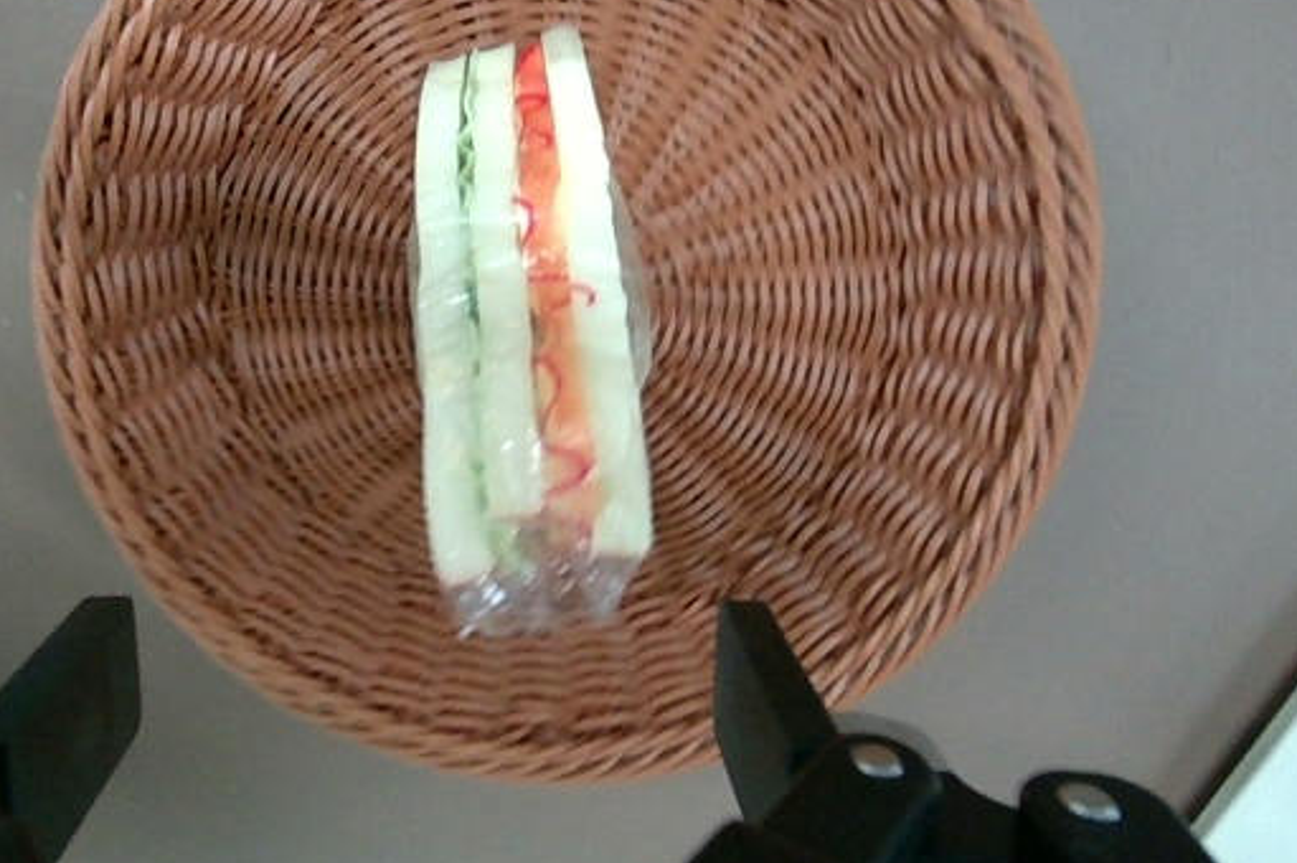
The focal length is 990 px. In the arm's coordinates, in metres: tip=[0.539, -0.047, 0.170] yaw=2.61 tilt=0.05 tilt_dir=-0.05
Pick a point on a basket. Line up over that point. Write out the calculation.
Basket: pixel (831, 237)
Going straight down, the gripper lands at: (457, 506)
Offset right in the picture ~ 0.106 m
Offset up in the picture ~ 0.044 m
Picture right, in the arm's axes = (cos(yaw), sin(yaw)) = (cos(2.61), sin(2.61)) = (-0.862, 0.507)
Picture up, in the arm's axes = (-sin(yaw), cos(yaw)) = (-0.507, -0.862)
Move = offset right * picture right + offset up * picture up = 0.106 * (-0.862, 0.507) + 0.044 * (-0.507, -0.862) = (-0.114, 0.016) m
New position = tip + move = (0.539, -0.047) + (-0.114, 0.016) = (0.425, -0.031) m
Length of the move = sqrt((-0.114)**2 + 0.016**2) = 0.115 m
Lined up before moving (within 0.02 m)? 0.115 >= 0.02, so no
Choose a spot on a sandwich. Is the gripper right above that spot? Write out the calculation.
Sandwich: pixel (529, 336)
Going straight down, the gripper lands at: (457, 506)
Offset right in the picture ~ 0.015 m
Offset up in the picture ~ 0.032 m
Picture right, in the arm's axes = (cos(yaw), sin(yaw)) = (cos(2.61), sin(2.61)) = (-0.862, 0.507)
Picture up, in the arm's axes = (-sin(yaw), cos(yaw)) = (-0.507, -0.862)
Move = offset right * picture right + offset up * picture up = 0.015 * (-0.862, 0.507) + 0.032 * (-0.507, -0.862) = (-0.029, -0.020) m
New position = tip + move = (0.539, -0.047) + (-0.029, -0.020) = (0.510, -0.067) m
Length of the move = sqrt((-0.029)**2 + (-0.020)**2) = 0.035 m
Lined up (within 0.02 m)? 0.035 >= 0.02, so no
